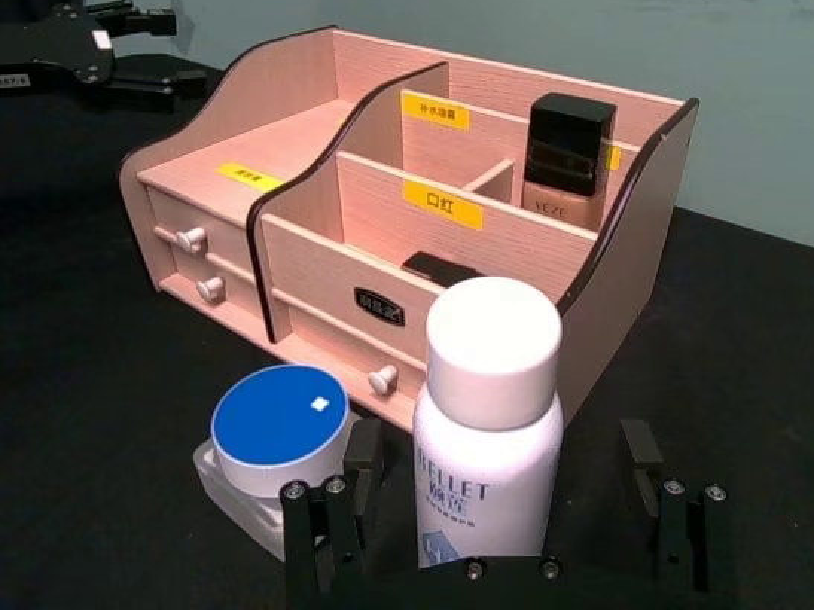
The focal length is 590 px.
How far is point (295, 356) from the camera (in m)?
0.332
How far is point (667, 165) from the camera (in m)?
0.303
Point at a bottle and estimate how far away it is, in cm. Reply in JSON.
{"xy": [570, 127], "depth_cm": 27.4}
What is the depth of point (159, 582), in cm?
22.9
